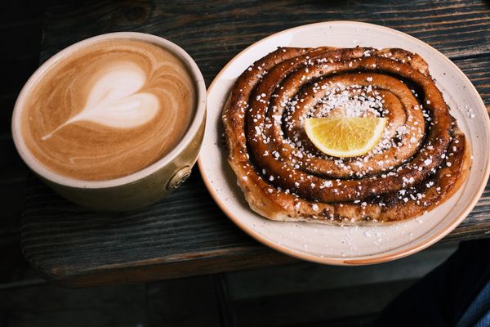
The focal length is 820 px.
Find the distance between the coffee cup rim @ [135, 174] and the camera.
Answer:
The depth is 438 millimetres.
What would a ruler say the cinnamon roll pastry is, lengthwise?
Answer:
Looks like 148 millimetres.
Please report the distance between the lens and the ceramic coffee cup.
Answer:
It's 438 millimetres away.
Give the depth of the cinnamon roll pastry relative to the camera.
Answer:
Looks like 518 millimetres.
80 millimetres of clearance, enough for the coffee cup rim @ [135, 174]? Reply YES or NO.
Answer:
NO
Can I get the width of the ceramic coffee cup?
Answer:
Approximately 98 millimetres.
